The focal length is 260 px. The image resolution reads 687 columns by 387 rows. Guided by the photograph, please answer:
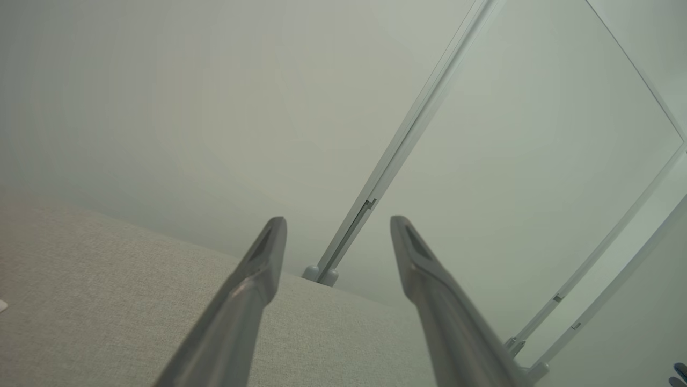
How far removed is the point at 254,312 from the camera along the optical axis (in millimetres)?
73

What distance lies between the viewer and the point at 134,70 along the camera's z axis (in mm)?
516

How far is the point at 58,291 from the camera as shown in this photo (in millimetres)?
236

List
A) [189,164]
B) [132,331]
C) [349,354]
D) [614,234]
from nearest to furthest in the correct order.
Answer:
[132,331]
[349,354]
[189,164]
[614,234]

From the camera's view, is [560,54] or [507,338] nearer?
[560,54]

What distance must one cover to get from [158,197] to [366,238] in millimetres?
563

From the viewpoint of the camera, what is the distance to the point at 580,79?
2.474 ft

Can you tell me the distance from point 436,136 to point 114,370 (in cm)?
76.4

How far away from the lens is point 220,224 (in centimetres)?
68.3

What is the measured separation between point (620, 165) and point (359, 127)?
1.001m

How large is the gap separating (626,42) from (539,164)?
44.3 cm

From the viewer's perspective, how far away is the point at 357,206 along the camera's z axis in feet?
2.491

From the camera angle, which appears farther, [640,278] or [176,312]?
[640,278]

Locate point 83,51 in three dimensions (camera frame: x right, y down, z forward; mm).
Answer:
(-510, -301, 482)

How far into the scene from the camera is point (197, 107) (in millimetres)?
570

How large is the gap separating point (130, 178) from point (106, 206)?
0.308 feet

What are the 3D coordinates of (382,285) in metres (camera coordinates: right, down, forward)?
(0.131, 0.274, 0.903)

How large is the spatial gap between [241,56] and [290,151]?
226mm

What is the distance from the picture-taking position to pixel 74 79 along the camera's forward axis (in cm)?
49.5

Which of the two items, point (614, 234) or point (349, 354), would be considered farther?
point (614, 234)

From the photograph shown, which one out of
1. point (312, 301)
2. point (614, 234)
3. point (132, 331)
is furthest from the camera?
point (614, 234)

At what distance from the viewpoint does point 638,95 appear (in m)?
0.823

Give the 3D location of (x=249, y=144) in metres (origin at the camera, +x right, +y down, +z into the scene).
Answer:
(-0.225, -0.145, 0.625)
